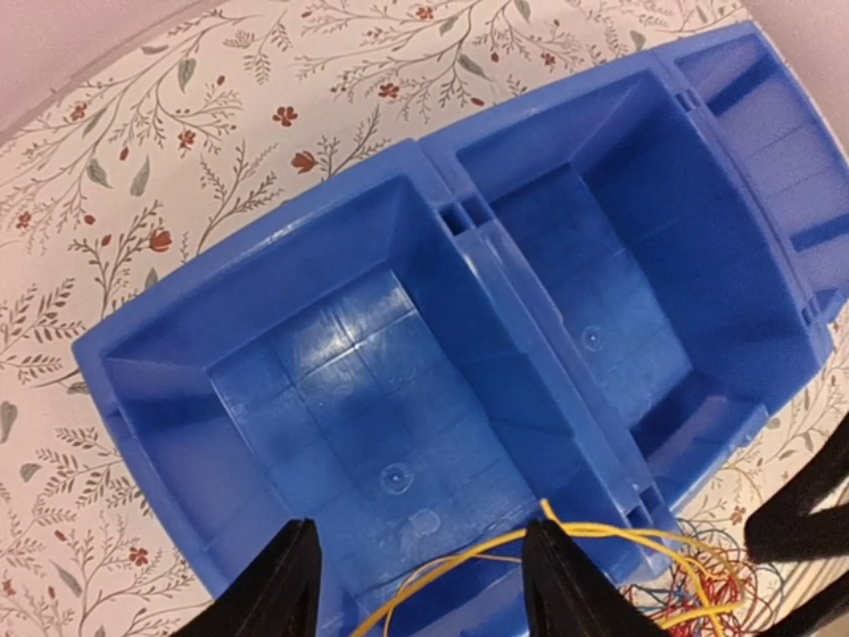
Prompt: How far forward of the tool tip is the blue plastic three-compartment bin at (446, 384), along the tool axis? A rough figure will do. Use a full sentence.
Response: The approach depth from the fingertips to the blue plastic three-compartment bin at (446, 384) is about 15 centimeters.

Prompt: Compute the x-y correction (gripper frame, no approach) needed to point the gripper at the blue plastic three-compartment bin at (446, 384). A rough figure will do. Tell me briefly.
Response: It's 1 centimeter to the right and 6 centimeters down.

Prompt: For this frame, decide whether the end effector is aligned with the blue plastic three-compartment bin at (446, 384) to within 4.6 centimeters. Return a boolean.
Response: false

